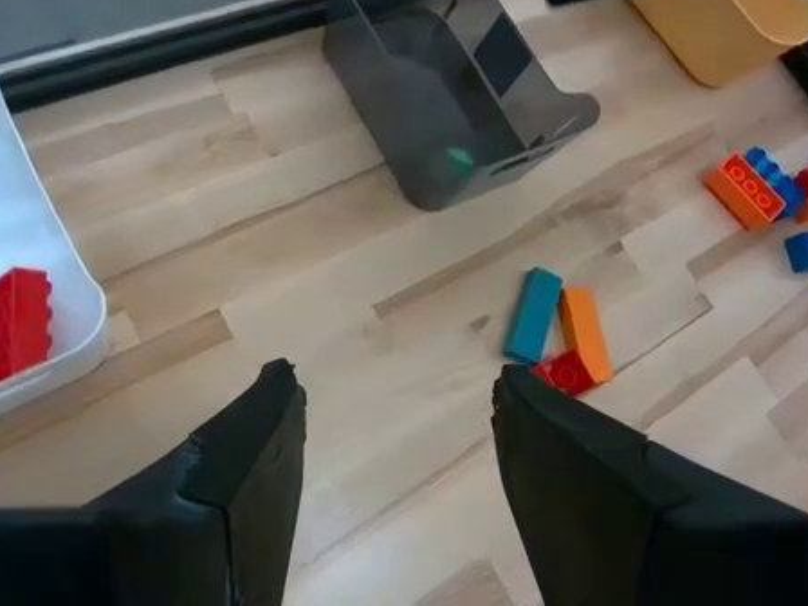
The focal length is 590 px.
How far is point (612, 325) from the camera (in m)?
0.454
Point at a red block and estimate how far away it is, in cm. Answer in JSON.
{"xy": [20, 291], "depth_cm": 32.4}
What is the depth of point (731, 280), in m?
0.498
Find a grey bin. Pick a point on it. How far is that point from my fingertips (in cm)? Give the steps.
Where the fingertips would meet: pixel (402, 389), depth ≈ 11.0 cm
Grey bin: pixel (469, 116), depth ≈ 48.9 cm
Forward = object depth − fingertip depth = 48.9 − 11.0 = 37.9 cm
Right of the fingertips ≈ 9.2 cm
Down from the fingertips ≈ -16.2 cm
Distance = √(forward² + right² + down²) = √(37.9² + 9.2² + (-16.2)²) = 42.2 cm
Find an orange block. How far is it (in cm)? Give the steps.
Location: (733, 181)
Opposite edges: (720, 167), (770, 221)
Span in pixels = √((770 − 720)² + (221 − 167)²) = 74 px
True span ≈ 6.3 cm
Distance from the camera = focal length × true span / span in pixels = 590 × 6.3 / 74 = 50.2 cm
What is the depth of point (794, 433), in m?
0.460
